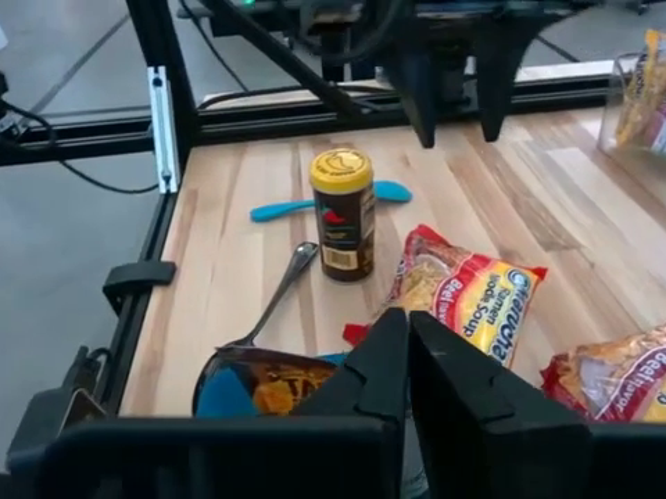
> which one closer to camera, the spot at (2, 424) or the spot at (172, 183)?
spot at (172, 183)
> Does the spot at (300, 264) appear deeper in the image than the spot at (15, 441)?
Yes.
> How much farther away does the spot at (598, 118) sit than the spot at (232, 259)? Report lengths in millimetres.
175
> What is the depth value of the spot at (315, 110)? Report lengths in millimetres.
646
> The spot at (315, 110) is how far from the spot at (598, 118)? Report lengths in millimetres.
405
